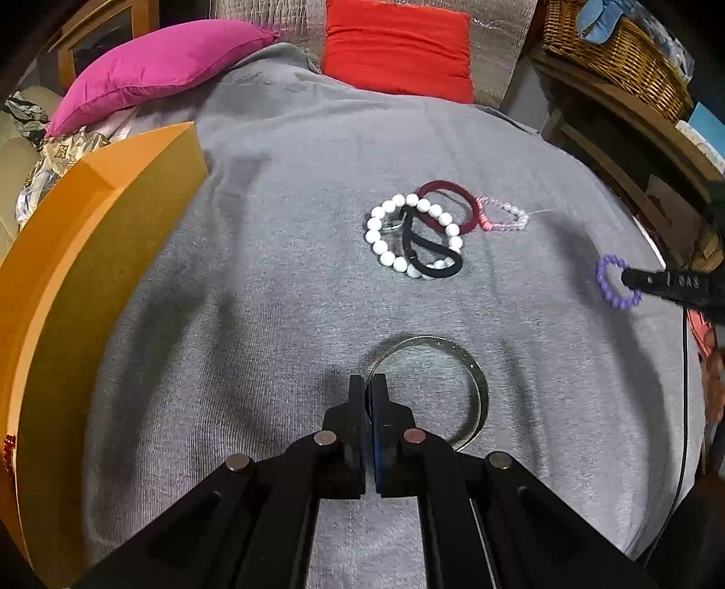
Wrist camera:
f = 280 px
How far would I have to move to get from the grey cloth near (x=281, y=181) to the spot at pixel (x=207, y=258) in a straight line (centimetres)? 9.5 cm.
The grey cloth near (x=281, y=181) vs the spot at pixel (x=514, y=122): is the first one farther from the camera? No.
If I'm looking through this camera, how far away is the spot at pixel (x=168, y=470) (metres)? 0.097 m.
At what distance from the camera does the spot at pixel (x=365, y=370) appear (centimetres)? 13.9 cm.
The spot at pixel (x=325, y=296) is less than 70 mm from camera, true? No.
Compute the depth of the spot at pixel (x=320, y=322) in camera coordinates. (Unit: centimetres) 15.2 cm.
